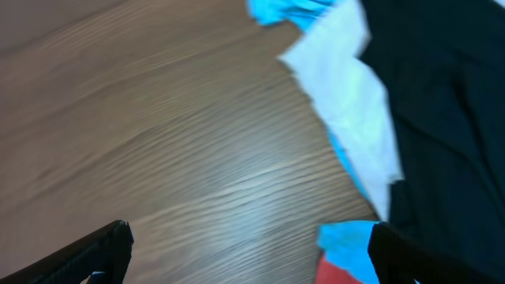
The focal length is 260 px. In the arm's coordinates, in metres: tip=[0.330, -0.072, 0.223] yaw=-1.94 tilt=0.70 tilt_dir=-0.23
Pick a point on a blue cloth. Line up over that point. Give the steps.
Blue cloth: at (344, 237)
Going straight down, the gripper lands at: (273, 217)
Offset right in the picture ≈ 0.082 m
Offset up in the picture ≈ -0.020 m
Picture right, in the arm's axes = (cos(yaw), sin(yaw)) = (cos(-1.94), sin(-1.94)) = (-0.361, -0.933)
Picture up, in the arm's axes = (-sin(yaw), cos(yaw)) = (0.933, -0.361)
Move = offset right × picture right + offset up × picture up = 0.082 × (-0.361, -0.933) + (-0.020) × (0.933, -0.361) = (-0.048, -0.069) m
Target = tip + move = (0.330, -0.072) + (-0.048, -0.069) = (0.282, -0.141) m
Length of the move = √((-0.048)² + (-0.069)²) = 0.084 m
Lined up before the move (within 0.02 m)? 0.084 ≥ 0.02, so no
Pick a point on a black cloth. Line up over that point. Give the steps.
Black cloth: at (434, 54)
Going straight down, the gripper lands at: (273, 217)
Offset right in the picture ≈ 0.208 m
Offset up in the picture ≈ 0.199 m
Picture right, in the arm's axes = (cos(yaw), sin(yaw)) = (cos(-1.94), sin(-1.94)) = (-0.361, -0.933)
Picture up, in the arm's axes = (-sin(yaw), cos(yaw)) = (0.933, -0.361)
Move = offset right × picture right + offset up × picture up = 0.208 × (-0.361, -0.933) + 0.199 × (0.933, -0.361) = (0.111, -0.266) m
Target = tip + move = (0.330, -0.072) + (0.111, -0.266) = (0.441, -0.338) m
Length of the move = √(0.111² + (-0.266)²) = 0.288 m
Lined up before the move (within 0.02 m)? 0.288 ≥ 0.02, so no
